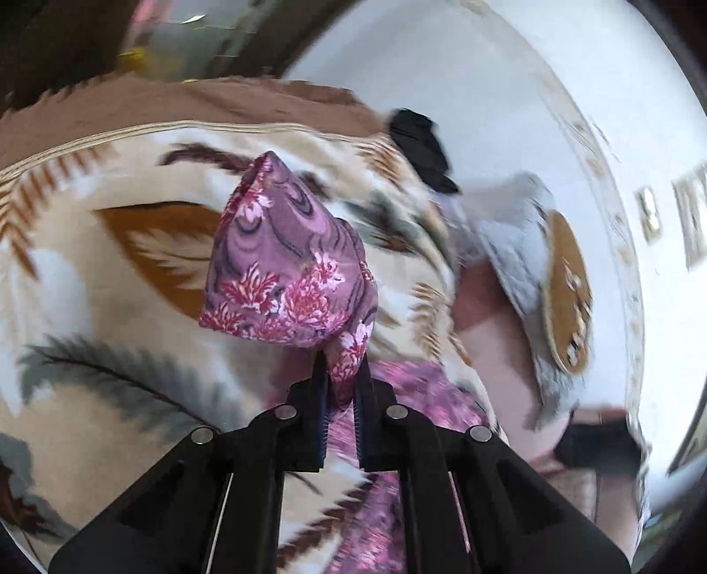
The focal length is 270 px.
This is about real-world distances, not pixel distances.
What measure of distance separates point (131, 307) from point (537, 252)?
60.0 centimetres

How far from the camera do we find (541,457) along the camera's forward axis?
2.066 feet

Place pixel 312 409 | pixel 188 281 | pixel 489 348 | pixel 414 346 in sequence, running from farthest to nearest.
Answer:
pixel 489 348 > pixel 414 346 > pixel 188 281 > pixel 312 409

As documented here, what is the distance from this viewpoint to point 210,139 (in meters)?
0.24

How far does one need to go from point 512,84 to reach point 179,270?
874 mm

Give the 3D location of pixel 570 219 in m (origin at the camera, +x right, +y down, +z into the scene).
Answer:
(0.662, -0.207, 0.572)

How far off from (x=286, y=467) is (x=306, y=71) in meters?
1.03

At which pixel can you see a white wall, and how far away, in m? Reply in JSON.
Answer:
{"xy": [486, 88], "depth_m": 0.536}

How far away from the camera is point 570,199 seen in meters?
0.55

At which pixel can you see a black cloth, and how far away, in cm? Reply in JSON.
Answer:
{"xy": [420, 146], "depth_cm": 61.8}

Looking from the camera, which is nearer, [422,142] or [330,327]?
[330,327]

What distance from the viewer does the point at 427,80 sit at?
60.9 centimetres

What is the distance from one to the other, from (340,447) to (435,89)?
88.0 cm

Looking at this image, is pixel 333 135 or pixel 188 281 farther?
pixel 333 135

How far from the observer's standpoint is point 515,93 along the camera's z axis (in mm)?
496

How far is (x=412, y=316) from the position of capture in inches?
15.56

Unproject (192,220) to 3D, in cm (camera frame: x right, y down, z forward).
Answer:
(-13.0, -6.0, 20.3)

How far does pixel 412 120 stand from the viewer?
2.091 feet

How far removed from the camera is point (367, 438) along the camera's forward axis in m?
0.07
